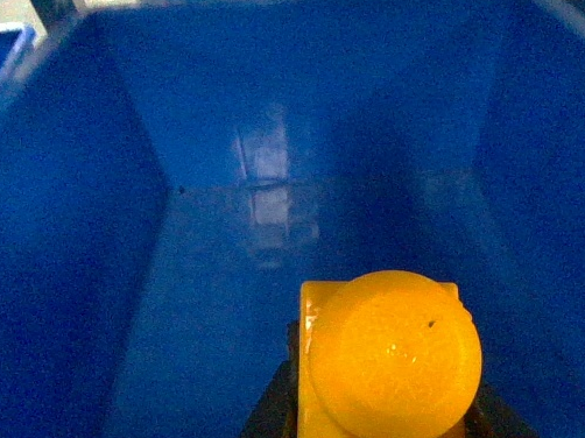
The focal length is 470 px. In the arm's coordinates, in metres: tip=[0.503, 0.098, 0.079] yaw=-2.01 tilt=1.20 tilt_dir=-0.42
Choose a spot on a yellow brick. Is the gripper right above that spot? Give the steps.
Yellow brick: pixel (389, 371)
Going straight down, the gripper lands at: (370, 380)
Offset right in the picture ≈ 0.003 m
Offset up in the picture ≈ -0.013 m
Picture right, in the arm's axes = (cos(yaw), sin(yaw)) = (cos(-2.01), sin(-2.01)) = (-0.425, -0.905)
Picture up, in the arm's axes = (-sin(yaw), cos(yaw)) = (0.905, -0.425)
Move = offset right × picture right + offset up × picture up = 0.003 × (-0.425, -0.905) + (-0.013) × (0.905, -0.425) = (-0.013, 0.003) m
Target = tip + move = (0.503, 0.098) + (-0.013, 0.003) = (0.490, 0.101) m
Length of the move = √((-0.013)² + 0.003²) = 0.013 m
Lined up (within 0.02 m)? 0.013 < 0.02, so yes
